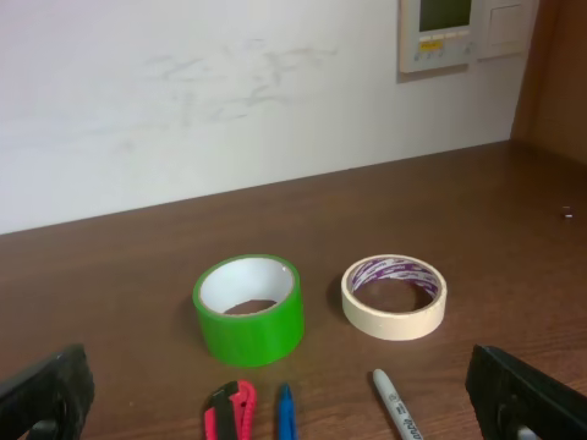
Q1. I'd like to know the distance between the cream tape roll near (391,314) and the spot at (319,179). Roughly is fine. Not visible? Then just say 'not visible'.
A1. Approx. 35 cm.

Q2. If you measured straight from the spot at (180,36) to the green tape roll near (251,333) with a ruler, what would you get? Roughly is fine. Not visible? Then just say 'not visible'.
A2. Approx. 41 cm.

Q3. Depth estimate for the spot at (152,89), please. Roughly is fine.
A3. Approx. 54 cm.

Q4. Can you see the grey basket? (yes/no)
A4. No.

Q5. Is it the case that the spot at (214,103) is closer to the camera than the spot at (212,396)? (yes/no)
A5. No.

